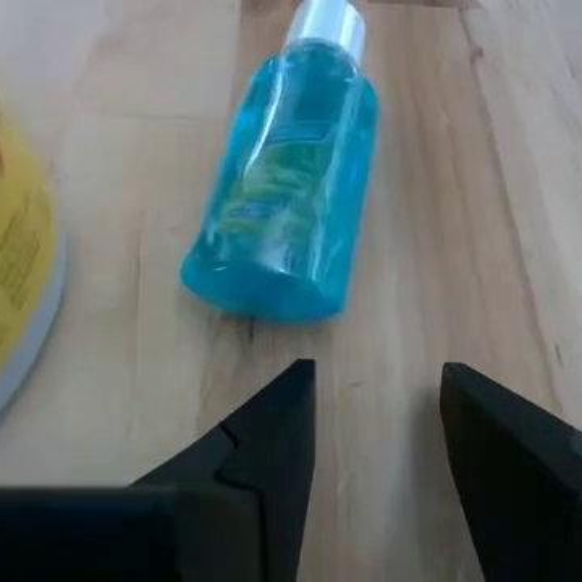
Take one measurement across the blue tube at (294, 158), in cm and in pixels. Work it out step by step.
Physical size ≈ 3.4 cm
Endpoints: (226, 146), (369, 172)
Apparent size = √((369 - 226)² + (172 - 146)²) = 145 px
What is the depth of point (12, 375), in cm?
10.1
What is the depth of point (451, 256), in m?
0.133
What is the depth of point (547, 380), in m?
0.118
